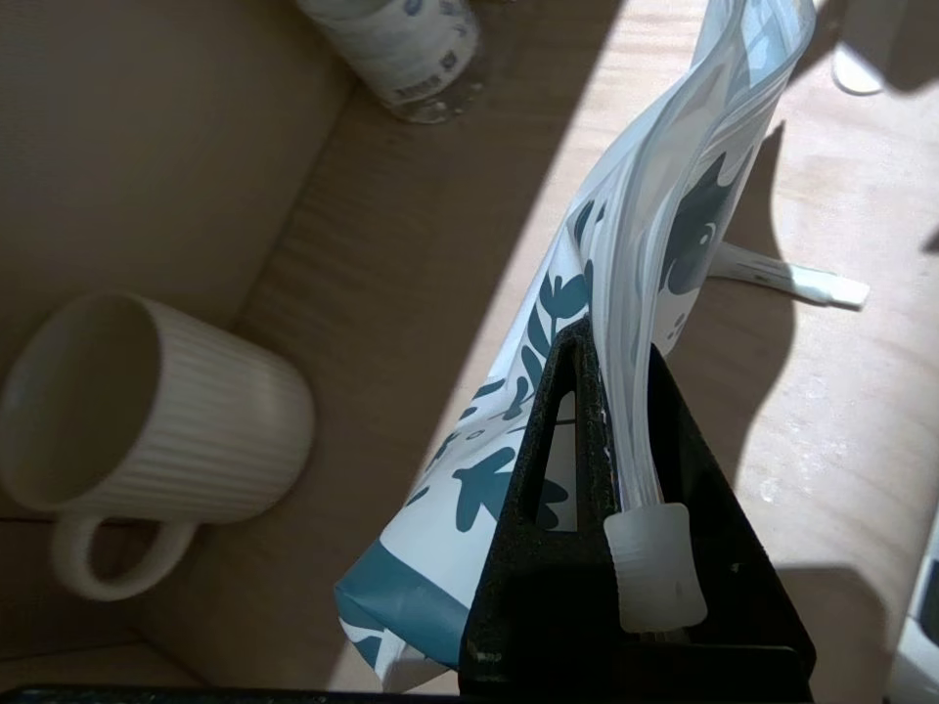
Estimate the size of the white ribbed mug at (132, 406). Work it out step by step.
Real size ≈ 11.1 cm
Endpoints: (65, 306), (211, 523)
Size in pixels = √((211 - 65)² + (523 - 306)²) = 262 px
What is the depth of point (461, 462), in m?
0.124
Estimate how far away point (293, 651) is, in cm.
29.1
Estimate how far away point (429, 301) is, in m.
0.324
